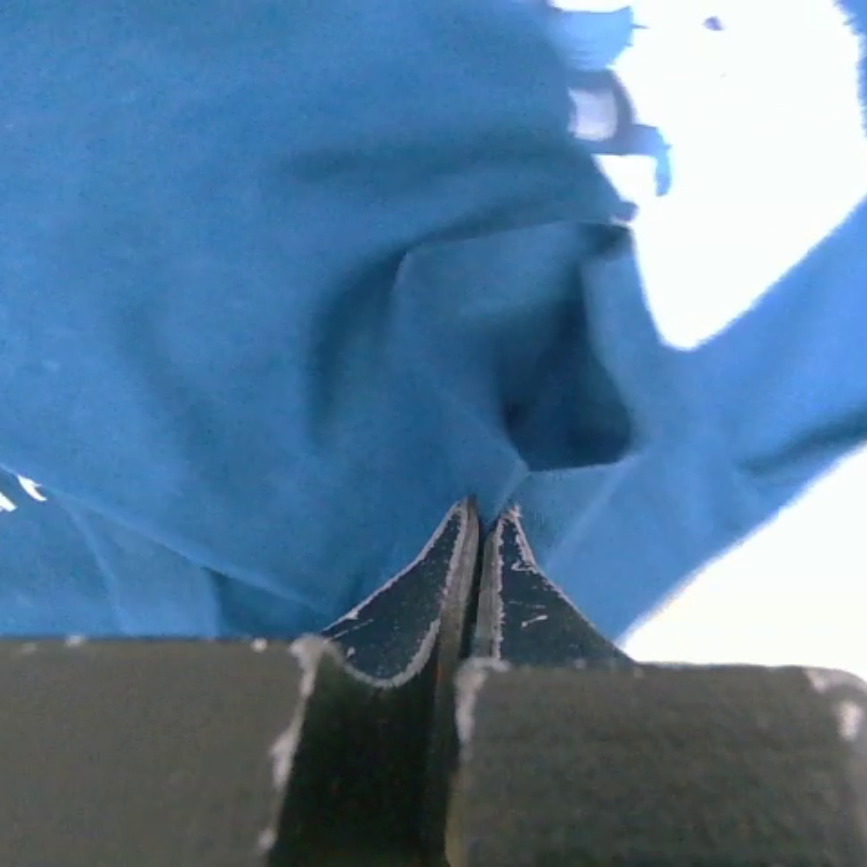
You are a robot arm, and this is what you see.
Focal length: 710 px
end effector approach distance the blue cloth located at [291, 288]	0.07 m
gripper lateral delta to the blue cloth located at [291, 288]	0.05 m to the left
